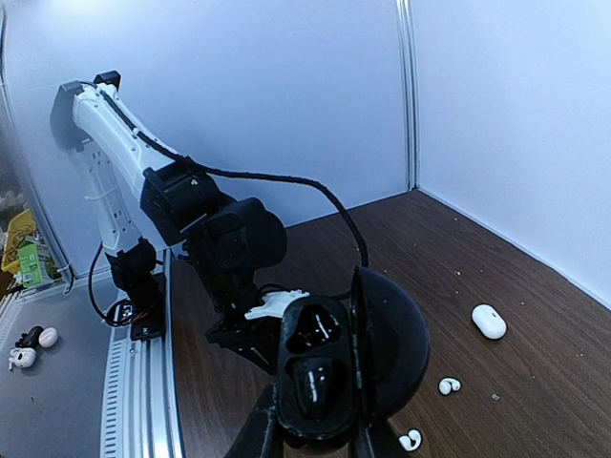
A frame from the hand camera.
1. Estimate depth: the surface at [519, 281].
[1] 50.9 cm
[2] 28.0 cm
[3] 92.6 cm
[1] 50.9 cm
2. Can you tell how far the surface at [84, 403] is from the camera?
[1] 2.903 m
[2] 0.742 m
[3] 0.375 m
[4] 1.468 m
[3] 0.375 m
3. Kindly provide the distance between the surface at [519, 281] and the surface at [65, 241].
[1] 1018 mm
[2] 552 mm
[1] 1018 mm
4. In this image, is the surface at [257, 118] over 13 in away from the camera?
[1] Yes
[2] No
[1] Yes
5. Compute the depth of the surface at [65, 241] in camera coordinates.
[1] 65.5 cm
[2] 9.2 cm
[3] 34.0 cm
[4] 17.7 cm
[1] 65.5 cm
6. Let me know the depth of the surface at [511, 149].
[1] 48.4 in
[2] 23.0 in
[2] 23.0 in
